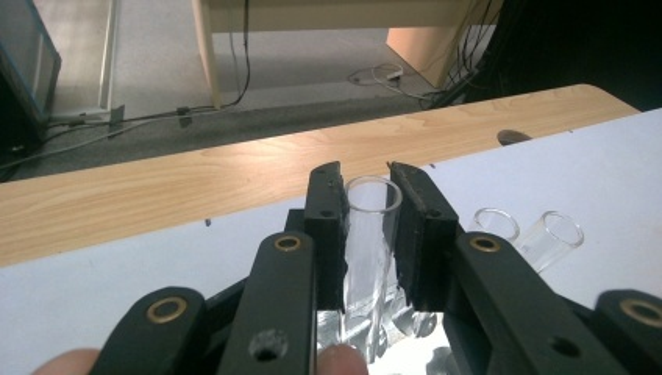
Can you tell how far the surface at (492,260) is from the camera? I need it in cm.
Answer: About 6.8 centimetres
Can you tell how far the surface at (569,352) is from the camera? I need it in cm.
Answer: About 4.9 centimetres
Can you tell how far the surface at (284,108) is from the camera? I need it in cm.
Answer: About 156.7 centimetres
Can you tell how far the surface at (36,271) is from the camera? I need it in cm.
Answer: About 20.3 centimetres
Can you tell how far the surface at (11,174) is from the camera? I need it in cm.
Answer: About 113.2 centimetres
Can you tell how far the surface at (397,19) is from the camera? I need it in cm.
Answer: About 151.2 centimetres
